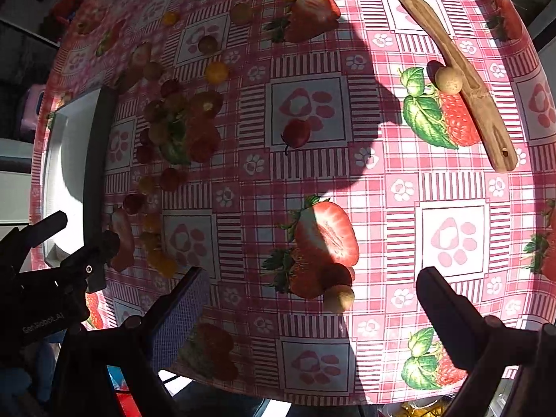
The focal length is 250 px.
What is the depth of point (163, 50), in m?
0.24
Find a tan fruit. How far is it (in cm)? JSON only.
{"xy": [338, 298], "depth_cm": 17.9}
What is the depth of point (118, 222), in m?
0.24
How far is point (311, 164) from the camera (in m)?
0.20
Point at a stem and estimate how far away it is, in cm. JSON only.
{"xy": [286, 149], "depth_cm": 20.8}
